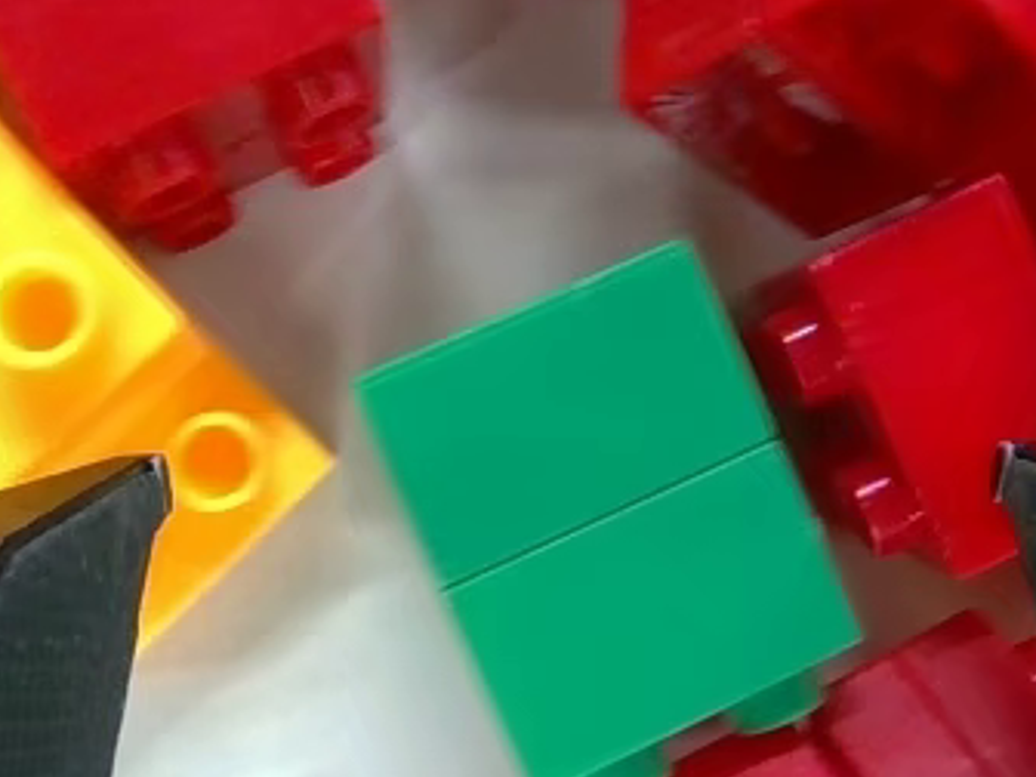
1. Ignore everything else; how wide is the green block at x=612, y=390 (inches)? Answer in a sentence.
The physical width of the green block at x=612, y=390 comes out to 0.7 inches.
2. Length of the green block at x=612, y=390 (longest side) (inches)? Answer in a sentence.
The actual length of the green block at x=612, y=390 is close to 1.2 inches.
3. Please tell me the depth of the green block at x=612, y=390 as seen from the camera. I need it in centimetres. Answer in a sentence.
The green block at x=612, y=390 has a depth from the camera of 10.3 centimetres.
